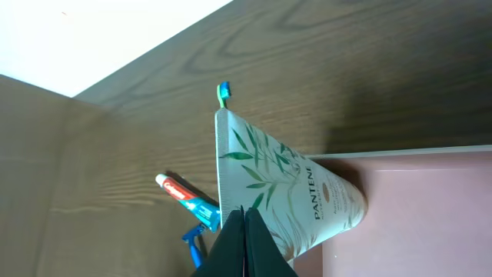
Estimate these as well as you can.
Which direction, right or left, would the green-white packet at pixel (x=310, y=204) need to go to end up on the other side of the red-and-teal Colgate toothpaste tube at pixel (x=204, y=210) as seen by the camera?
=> left
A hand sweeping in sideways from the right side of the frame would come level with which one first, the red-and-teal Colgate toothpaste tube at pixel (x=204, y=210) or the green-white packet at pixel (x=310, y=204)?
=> the green-white packet
